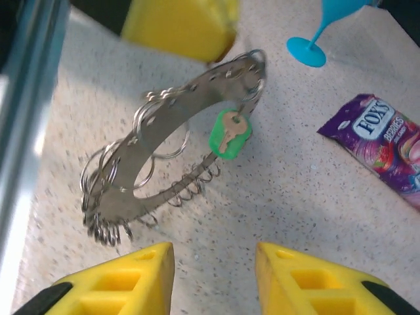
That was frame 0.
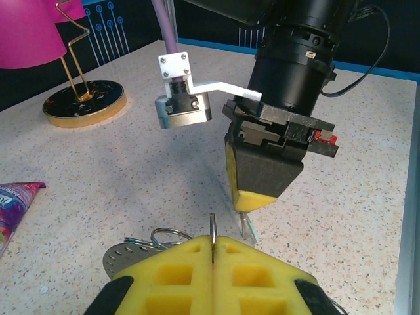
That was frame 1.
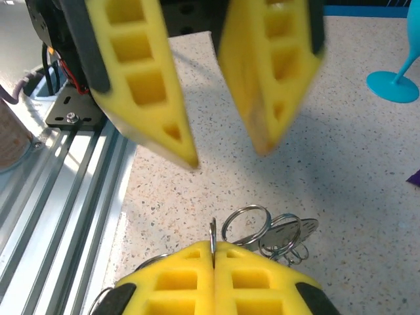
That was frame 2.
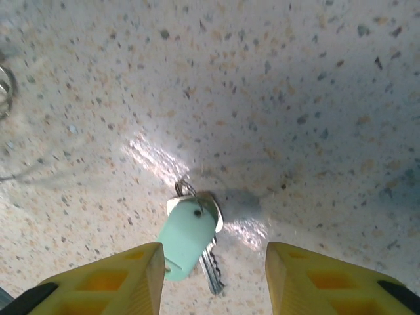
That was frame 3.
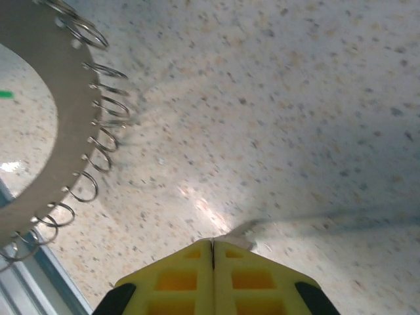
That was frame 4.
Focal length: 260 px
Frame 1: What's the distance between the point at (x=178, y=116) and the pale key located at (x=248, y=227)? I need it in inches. 6.3 inches.
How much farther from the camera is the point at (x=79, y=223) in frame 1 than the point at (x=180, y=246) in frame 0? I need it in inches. 3.4 inches.
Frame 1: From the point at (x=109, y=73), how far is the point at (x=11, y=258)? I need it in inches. 19.1 inches.
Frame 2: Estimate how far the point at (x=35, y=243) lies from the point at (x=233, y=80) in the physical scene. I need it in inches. 9.4 inches.
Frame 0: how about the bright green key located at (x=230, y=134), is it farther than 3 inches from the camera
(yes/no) Yes.
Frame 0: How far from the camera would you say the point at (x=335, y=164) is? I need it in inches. 12.3 inches.
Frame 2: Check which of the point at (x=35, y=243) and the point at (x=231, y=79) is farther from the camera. The point at (x=35, y=243).
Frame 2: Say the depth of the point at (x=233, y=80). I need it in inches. 4.4 inches.
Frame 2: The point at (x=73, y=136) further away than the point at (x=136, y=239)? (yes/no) Yes.
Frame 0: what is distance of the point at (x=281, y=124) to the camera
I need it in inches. 12.8 inches.
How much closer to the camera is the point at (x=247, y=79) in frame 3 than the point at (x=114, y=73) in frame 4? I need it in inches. 2.9 inches.
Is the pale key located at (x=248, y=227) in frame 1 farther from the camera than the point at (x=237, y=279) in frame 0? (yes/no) Yes.
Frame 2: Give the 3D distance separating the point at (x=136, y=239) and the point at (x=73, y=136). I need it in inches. 6.4 inches.
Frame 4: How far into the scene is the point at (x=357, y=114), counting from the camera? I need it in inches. 4.7 inches.
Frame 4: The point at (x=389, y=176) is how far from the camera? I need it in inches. 4.5 inches.
